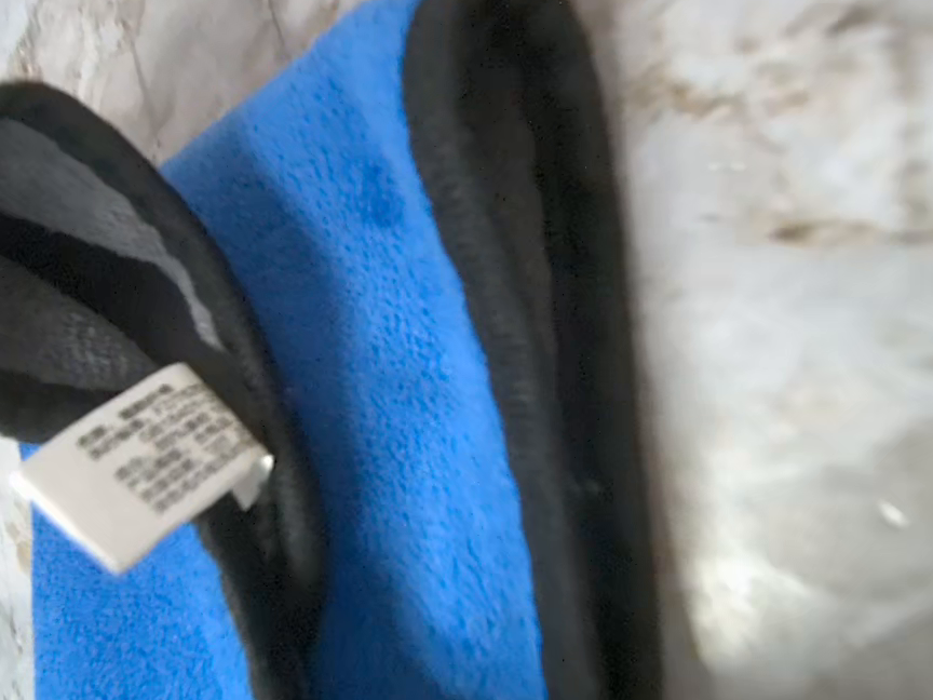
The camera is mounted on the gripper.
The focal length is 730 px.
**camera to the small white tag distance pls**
87 mm

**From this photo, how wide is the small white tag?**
23 mm

